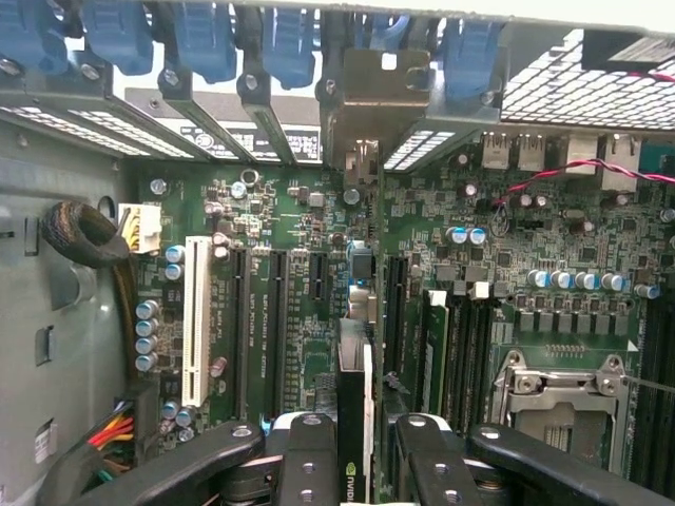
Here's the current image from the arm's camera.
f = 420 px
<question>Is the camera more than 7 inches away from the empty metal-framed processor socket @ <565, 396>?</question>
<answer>yes</answer>
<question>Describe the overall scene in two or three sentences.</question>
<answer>The inside of an opened computer case is shown, with a green circuit board full of slots, capacitors and connectors. Blue plastic clips line the top edge, and bundled cables run along the left side. Black gripper fingers reach in from the bottom around an upright card.</answer>
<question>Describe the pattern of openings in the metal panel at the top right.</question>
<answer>A grid of small holes</answer>
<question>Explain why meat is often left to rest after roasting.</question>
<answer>Resting lets the juices settle back through the meat so that fewer run out when it is carved.</answer>
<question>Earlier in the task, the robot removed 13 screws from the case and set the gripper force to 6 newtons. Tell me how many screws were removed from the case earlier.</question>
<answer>The robot removed 13 screws from the case.</answer>
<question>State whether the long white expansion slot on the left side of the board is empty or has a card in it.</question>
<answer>Empty</answer>
